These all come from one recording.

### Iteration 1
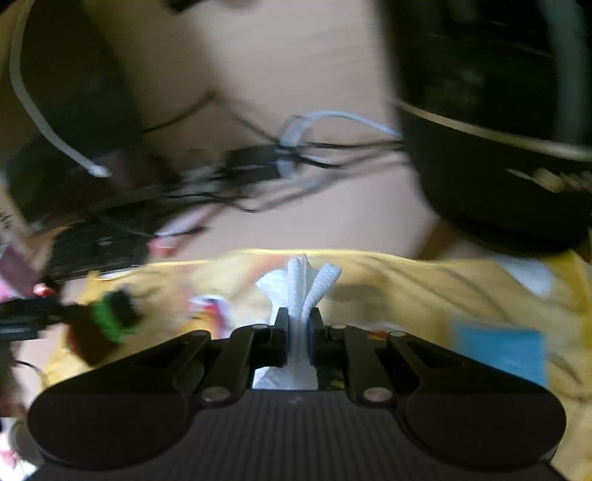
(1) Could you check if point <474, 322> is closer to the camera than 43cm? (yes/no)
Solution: Yes.
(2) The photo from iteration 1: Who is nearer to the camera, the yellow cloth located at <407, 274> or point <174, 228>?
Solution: The yellow cloth located at <407, 274>.
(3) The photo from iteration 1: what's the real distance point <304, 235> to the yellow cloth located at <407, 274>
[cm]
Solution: 12.9cm.

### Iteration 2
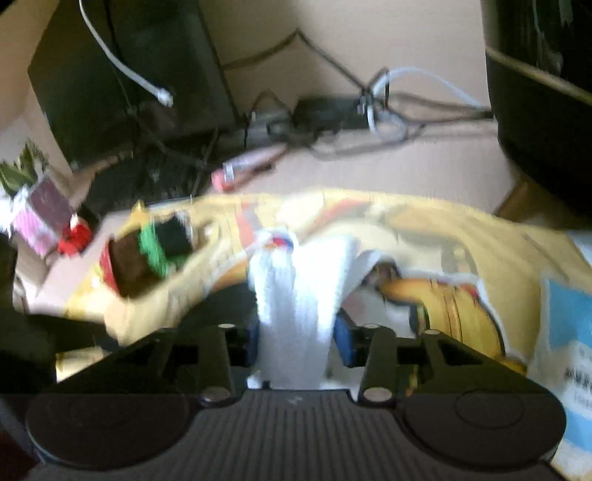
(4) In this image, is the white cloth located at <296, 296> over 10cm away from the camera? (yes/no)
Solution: Yes.
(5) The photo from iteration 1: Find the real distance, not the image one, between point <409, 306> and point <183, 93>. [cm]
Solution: 42.7cm.
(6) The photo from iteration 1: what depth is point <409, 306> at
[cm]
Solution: 21.0cm.
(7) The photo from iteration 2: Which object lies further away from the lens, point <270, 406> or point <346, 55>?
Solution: Point <346, 55>.
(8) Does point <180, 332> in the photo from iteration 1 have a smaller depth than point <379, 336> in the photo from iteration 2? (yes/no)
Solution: No.
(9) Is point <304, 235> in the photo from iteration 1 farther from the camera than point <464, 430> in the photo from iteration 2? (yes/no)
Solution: Yes.
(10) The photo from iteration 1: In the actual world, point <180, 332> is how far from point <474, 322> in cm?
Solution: 28.2cm.
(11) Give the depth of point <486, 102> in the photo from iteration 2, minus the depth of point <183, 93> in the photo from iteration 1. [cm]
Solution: -8.9cm.
